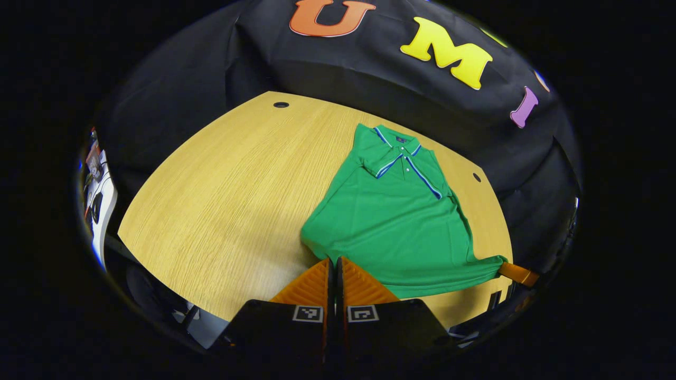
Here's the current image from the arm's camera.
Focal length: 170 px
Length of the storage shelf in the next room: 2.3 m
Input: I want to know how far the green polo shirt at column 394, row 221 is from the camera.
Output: approx. 27.8 centimeters
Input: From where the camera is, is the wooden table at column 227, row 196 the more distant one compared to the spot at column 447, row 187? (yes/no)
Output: no
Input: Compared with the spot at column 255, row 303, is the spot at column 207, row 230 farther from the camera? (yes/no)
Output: yes
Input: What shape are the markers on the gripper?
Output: Roughly square
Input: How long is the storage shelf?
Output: The storage shelf is 2.3 m long.
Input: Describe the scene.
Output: A fisheye view shows a green polo shirt laid on a light wooden table, with gripper fingers at the bottom. Behind the table is a dark cloth with large colorful letters on it. An orange gripper tip is also at the shirt's edge on the right.
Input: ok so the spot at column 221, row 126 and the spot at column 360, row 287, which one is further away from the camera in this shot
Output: the spot at column 221, row 126
